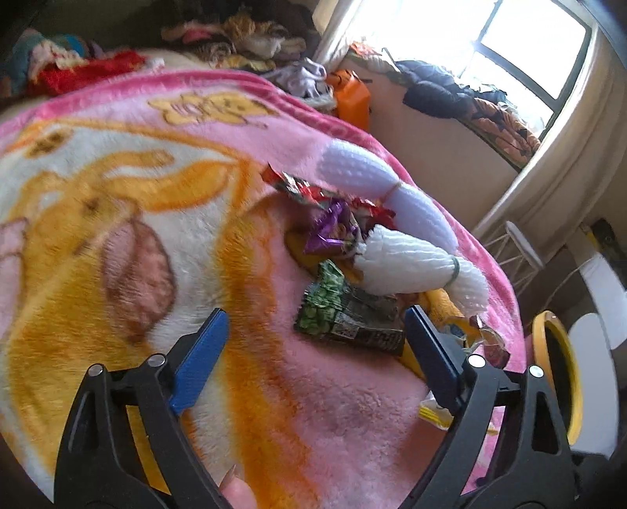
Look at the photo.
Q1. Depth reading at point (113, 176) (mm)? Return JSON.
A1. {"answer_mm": 153}

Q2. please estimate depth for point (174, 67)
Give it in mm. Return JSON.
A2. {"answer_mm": 518}

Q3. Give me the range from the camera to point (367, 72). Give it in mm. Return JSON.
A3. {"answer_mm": 1281}

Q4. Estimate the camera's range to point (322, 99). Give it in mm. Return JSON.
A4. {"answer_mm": 1120}

